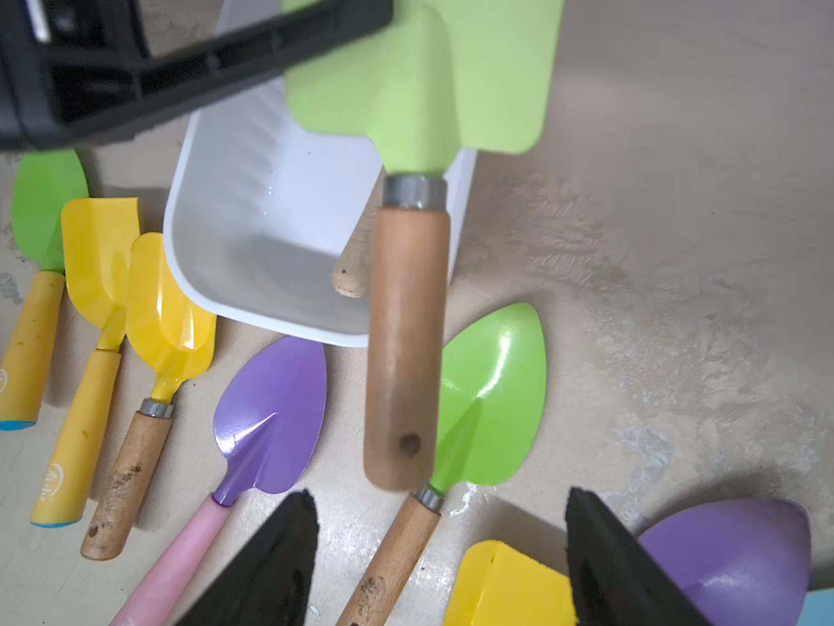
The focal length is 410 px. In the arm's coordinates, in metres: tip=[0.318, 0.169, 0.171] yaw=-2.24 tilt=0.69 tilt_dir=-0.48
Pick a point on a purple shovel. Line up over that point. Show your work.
Purple shovel: pixel (268, 417)
Going straight down, the gripper lands at: (480, 436)
Gap right in the image ≈ -0.138 m
Gap up in the image ≈ 0.007 m
Image right, in the arm's axes = (cos(yaw), sin(yaw)) = (cos(-2.24), sin(-2.24)) = (-0.620, -0.784)
Image up, in the arm's axes = (-sin(yaw), cos(yaw)) = (0.784, -0.620)
Move = gap right × image right + gap up × image up = -0.138 × (-0.620, -0.784) + 0.007 × (0.784, -0.620) = (0.091, 0.104) m
Goal = tip + move = (0.318, 0.169) + (0.091, 0.104) = (0.409, 0.273) m
Length of the move = √(0.091² + 0.104²) = 0.138 m
Lined up to begin with (within 0.02 m)? 0.138 ≥ 0.02, so no
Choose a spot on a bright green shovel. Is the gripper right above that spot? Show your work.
Bright green shovel: pixel (496, 358)
Going straight down, the gripper lands at: (480, 436)
Gap right in the image ≈ 0.011 m
Gap up in the image ≈ 0.041 m
Image right, in the arm's axes = (cos(yaw), sin(yaw)) = (cos(-2.24), sin(-2.24)) = (-0.620, -0.784)
Image up, in the arm's axes = (-sin(yaw), cos(yaw)) = (0.784, -0.620)
Move = gap right × image right + gap up × image up = 0.011 × (-0.620, -0.784) + 0.041 × (0.784, -0.620) = (0.025, -0.034) m
Goal = tip + move = (0.318, 0.169) + (0.025, -0.034) = (0.343, 0.135) m
Length of the move = √(0.025² + (-0.034)²) = 0.042 m
Lined up (within 0.02 m)? 0.042 ≥ 0.02, so no
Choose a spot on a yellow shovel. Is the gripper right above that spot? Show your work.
Yellow shovel: pixel (167, 323)
Going straight down, the gripper lands at: (480, 436)
Gap right in the image ≈ -0.209 m
Gap up in the image ≈ 0.063 m
Image right, in the arm's axes = (cos(yaw), sin(yaw)) = (cos(-2.24), sin(-2.24)) = (-0.620, -0.784)
Image up, in the arm's axes = (-sin(yaw), cos(yaw)) = (0.784, -0.620)
Move = gap right × image right + gap up × image up = -0.209 × (-0.620, -0.784) + 0.063 × (0.784, -0.620) = (0.179, 0.125) m
Goal = tip + move = (0.318, 0.169) + (0.179, 0.125) = (0.497, 0.294) m
Length of the move = √(0.179² + 0.125²) = 0.218 m
Lined up (within 0.02 m)? 0.218 ≥ 0.02, so no
